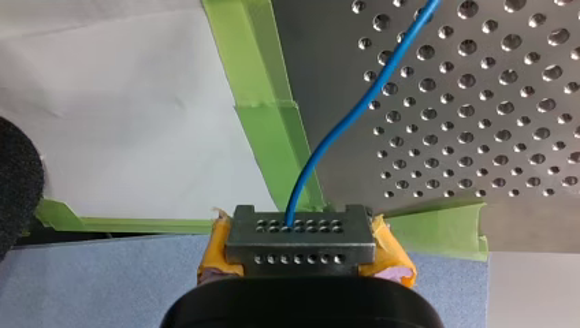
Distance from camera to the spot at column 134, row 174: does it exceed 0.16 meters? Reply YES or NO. YES
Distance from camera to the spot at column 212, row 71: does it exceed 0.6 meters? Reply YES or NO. NO
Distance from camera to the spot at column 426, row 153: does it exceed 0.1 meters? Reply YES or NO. YES
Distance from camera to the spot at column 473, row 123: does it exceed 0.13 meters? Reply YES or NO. YES
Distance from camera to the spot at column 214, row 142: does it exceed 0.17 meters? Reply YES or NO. YES
